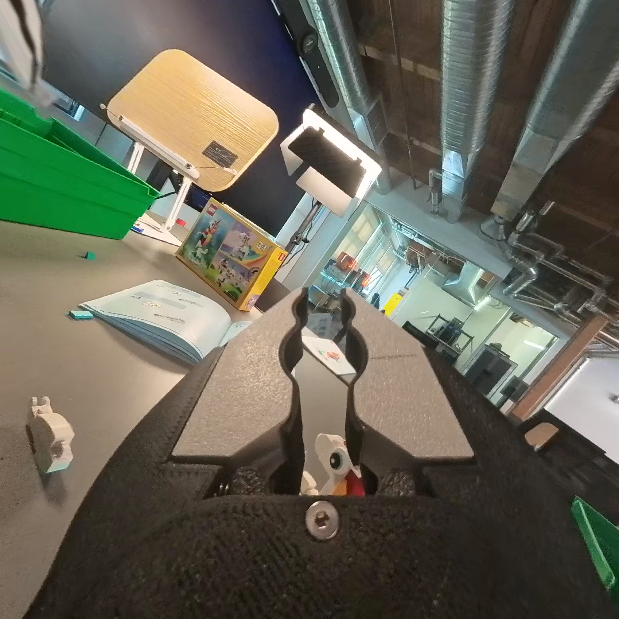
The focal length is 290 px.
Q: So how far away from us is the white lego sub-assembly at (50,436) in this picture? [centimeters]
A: The camera sees the white lego sub-assembly at (50,436) at a depth of 15.1 cm.
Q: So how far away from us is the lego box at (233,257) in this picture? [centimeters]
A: The camera sees the lego box at (233,257) at a depth of 57.3 cm.
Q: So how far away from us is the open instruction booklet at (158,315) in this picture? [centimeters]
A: The camera sees the open instruction booklet at (158,315) at a depth of 32.2 cm.
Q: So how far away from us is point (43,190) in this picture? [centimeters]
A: The camera sees point (43,190) at a depth of 34.4 cm.
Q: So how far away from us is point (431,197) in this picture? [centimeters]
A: The camera sees point (431,197) at a depth of 456.3 cm.
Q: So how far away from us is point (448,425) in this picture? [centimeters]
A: The camera sees point (448,425) at a depth of 6.8 cm.
